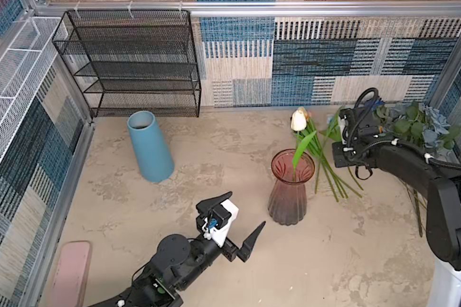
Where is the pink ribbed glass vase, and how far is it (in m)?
(288, 207), 1.022 m
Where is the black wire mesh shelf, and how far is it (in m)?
(125, 61), 1.124 m
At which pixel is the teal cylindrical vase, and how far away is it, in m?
(153, 157), 0.974 m
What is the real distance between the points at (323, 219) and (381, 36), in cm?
58.0
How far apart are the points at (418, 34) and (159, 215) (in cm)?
92.6
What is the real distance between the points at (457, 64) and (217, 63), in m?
0.75
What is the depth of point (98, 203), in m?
1.01
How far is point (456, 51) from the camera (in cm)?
110.3
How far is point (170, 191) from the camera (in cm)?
103.5
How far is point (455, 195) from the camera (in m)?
0.54
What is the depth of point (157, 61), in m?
1.12
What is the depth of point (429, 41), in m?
1.10
